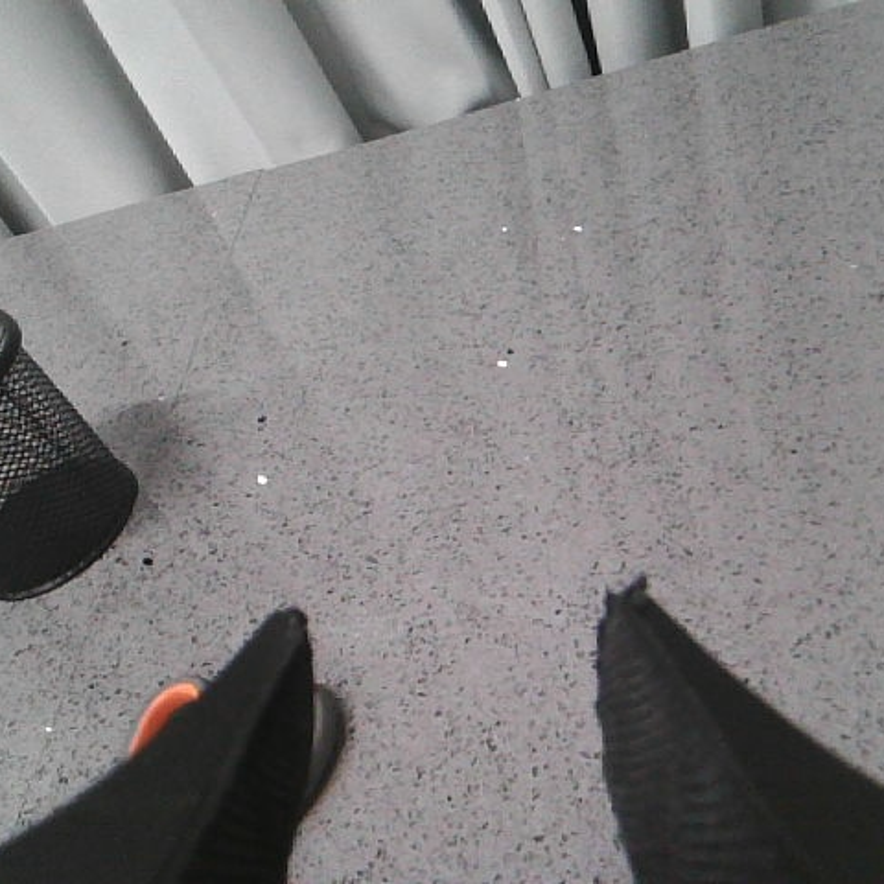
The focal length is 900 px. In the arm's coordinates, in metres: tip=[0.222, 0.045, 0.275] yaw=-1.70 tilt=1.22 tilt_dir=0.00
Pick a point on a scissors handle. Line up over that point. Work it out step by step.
Scissors handle: at (326, 724)
Spot straight below the gripper: below the picture
Offset right in the picture: about -0.101 m
Offset up in the picture: about 0.092 m
Picture right, in the arm's axes = (cos(yaw), sin(yaw)) = (cos(-1.70), sin(-1.70)) = (-0.129, -0.992)
Picture up, in the arm's axes = (-sin(yaw), cos(yaw)) = (0.992, -0.129)
Move = offset right * picture right + offset up * picture up = -0.101 * (-0.129, -0.992) + 0.092 * (0.992, -0.129) = (0.104, 0.088) m
New position = tip + move = (0.222, 0.045) + (0.104, 0.088) = (0.326, 0.133) m
Distance to move = sqrt(0.104^2 + 0.088^2) = 0.136 m
Already lined up (within 0.02 m)? 0.136 >= 0.02, so no
